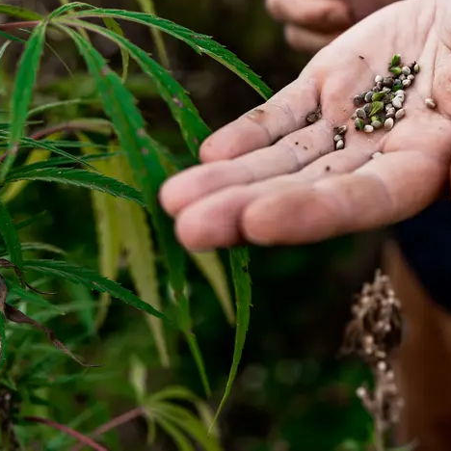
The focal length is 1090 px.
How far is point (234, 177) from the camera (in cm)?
40.5
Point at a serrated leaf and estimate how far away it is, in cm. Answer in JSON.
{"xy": [145, 179], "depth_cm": 36.8}
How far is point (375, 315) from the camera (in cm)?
50.5
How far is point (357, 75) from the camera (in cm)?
49.7
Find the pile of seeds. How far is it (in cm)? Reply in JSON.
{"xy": [384, 97], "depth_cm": 48.3}
